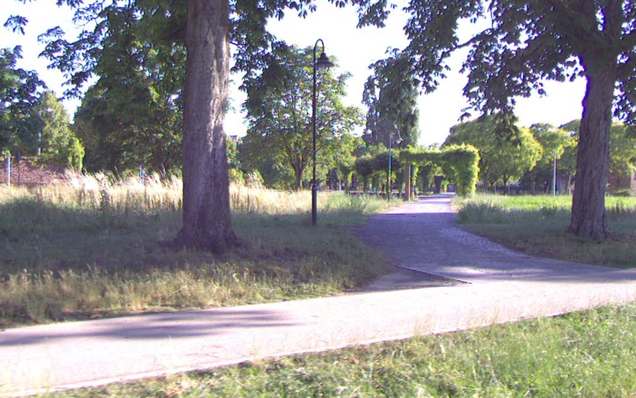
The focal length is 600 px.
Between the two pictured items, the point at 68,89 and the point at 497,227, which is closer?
the point at 68,89

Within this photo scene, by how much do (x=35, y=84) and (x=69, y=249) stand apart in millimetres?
24430

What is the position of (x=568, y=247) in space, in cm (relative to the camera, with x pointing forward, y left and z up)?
(1321, -502, -95)

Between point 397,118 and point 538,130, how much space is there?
174ft

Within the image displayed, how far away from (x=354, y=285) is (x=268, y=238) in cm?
342

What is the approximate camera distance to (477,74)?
18.3 m

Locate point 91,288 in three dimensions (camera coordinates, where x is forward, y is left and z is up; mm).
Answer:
(6697, 2597, -997)

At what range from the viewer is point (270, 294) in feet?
24.7

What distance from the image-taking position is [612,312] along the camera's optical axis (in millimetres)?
7444

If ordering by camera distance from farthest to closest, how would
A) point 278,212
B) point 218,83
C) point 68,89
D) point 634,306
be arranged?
point 278,212, point 68,89, point 218,83, point 634,306

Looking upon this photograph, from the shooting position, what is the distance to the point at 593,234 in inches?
580

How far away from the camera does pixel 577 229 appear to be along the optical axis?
1487 centimetres

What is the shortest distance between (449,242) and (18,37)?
9551mm

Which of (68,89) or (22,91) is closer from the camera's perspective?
(68,89)

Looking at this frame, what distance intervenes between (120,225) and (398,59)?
8.38m

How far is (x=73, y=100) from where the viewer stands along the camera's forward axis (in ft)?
35.6

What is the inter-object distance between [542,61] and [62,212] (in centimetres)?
1247

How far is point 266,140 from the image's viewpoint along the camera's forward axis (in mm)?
37641

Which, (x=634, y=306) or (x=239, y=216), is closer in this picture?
(x=634, y=306)

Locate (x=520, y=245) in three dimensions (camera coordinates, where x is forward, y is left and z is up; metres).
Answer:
(13.64, -4.23, -0.93)

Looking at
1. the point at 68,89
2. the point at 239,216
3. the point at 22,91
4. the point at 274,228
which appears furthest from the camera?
the point at 22,91

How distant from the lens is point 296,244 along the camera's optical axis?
10.4m

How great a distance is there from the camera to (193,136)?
8.53 metres
